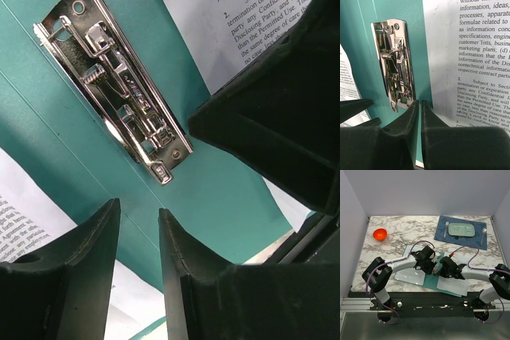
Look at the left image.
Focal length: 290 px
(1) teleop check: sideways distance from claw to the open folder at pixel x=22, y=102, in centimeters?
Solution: Maybe 5.3 centimeters left.
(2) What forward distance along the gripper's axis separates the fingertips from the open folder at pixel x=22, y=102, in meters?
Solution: Looks like 0.032 meters.
